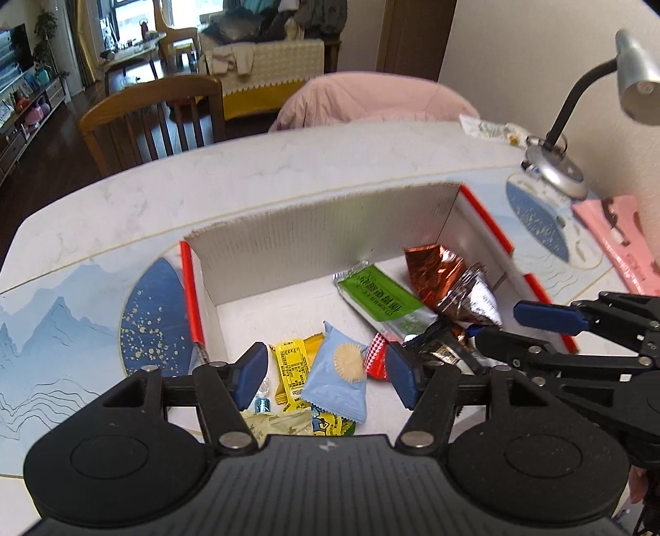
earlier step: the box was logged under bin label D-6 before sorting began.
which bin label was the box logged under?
D-6
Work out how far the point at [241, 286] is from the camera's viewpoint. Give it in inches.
about 11.8 in
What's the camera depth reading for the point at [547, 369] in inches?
about 4.4 in
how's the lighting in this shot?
bright and fairly even indoors
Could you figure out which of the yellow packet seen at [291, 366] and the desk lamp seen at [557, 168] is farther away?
the desk lamp
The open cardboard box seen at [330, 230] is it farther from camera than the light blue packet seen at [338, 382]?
yes
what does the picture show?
it shows black gripper jaws over a white box with red edges holding assorted wrapped packets, set on a table with chairs and a living space behind it.
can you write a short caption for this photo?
a black gripper reaches over an open box of colorful snack packets on a dining table.
